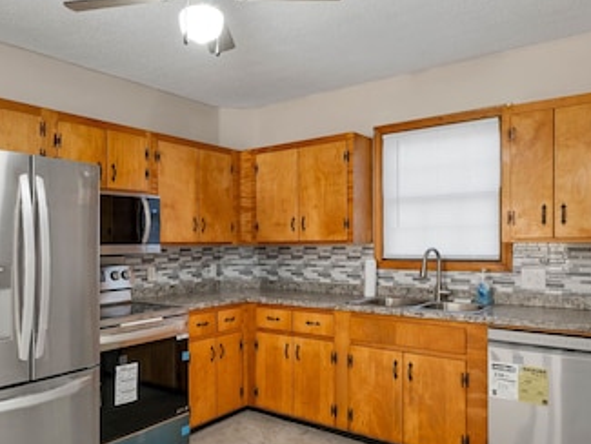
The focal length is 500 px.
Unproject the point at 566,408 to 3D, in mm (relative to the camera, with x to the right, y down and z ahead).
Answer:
(1381, 969, 2706)

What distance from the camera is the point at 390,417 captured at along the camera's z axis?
10.8 ft

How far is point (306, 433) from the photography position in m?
3.57

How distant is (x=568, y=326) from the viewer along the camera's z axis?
272 cm

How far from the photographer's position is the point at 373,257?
4.06m

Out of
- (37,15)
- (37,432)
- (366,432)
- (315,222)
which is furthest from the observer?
(315,222)

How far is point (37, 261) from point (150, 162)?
1.40m

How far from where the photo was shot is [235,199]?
4374 mm

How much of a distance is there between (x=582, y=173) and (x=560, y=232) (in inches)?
13.8

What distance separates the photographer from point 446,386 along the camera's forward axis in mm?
3073

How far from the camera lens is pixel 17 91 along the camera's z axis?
3156 mm

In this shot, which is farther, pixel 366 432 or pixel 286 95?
pixel 286 95

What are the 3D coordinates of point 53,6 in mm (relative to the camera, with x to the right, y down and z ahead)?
(-1329, -1173, 2645)

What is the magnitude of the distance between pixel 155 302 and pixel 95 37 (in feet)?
6.13

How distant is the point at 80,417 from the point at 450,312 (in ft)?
7.26

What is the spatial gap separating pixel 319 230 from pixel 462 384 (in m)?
1.55

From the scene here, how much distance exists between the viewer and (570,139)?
10.2 feet

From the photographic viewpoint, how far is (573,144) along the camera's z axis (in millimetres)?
3099

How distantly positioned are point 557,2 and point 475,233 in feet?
4.91

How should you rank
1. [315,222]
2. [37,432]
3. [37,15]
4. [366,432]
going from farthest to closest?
1. [315,222]
2. [366,432]
3. [37,15]
4. [37,432]

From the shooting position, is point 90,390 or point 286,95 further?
point 286,95

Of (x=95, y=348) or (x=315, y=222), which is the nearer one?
(x=95, y=348)

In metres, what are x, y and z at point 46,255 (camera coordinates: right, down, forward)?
(-1.24, 0.17, 2.35)
